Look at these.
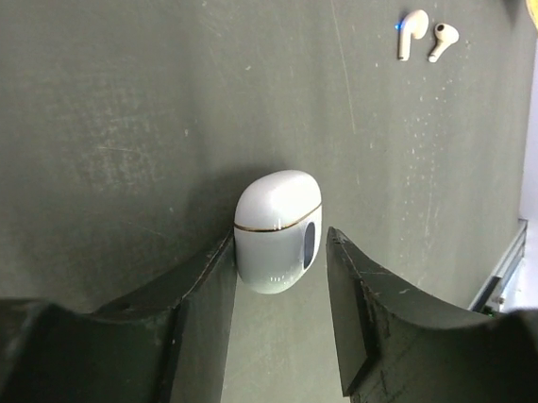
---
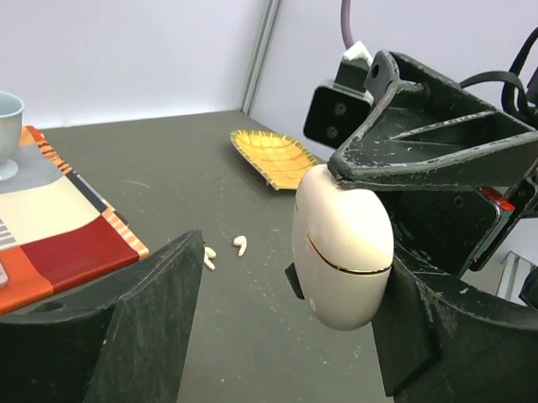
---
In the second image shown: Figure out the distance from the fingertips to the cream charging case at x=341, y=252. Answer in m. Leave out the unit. 0.049
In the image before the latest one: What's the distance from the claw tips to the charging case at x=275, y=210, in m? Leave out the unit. 0.019
